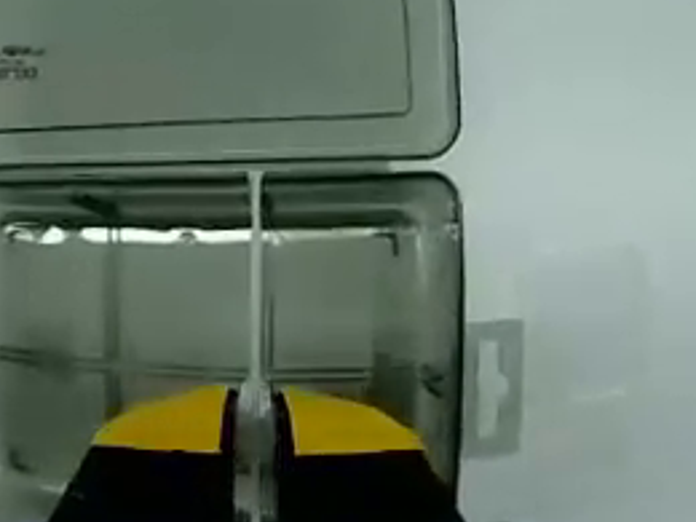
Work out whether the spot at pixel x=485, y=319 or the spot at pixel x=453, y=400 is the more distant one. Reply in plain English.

Of the two, the spot at pixel x=485, y=319 and the spot at pixel x=453, y=400, the farther is the spot at pixel x=485, y=319.

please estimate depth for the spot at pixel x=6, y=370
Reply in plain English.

Relative to the camera, the spot at pixel x=6, y=370 sits at a depth of 17.7 centimeters.

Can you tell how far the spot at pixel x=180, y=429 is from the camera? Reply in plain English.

From the lens, the spot at pixel x=180, y=429 is about 9.1 centimeters away.

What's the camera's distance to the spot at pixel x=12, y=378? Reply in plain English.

From the lens, the spot at pixel x=12, y=378 is about 17.7 centimeters away.

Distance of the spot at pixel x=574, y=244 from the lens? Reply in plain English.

Seen from the camera, the spot at pixel x=574, y=244 lies at a depth of 19.1 centimeters.

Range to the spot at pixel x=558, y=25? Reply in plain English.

In this image, the depth of the spot at pixel x=558, y=25 is roughly 19.4 centimeters.

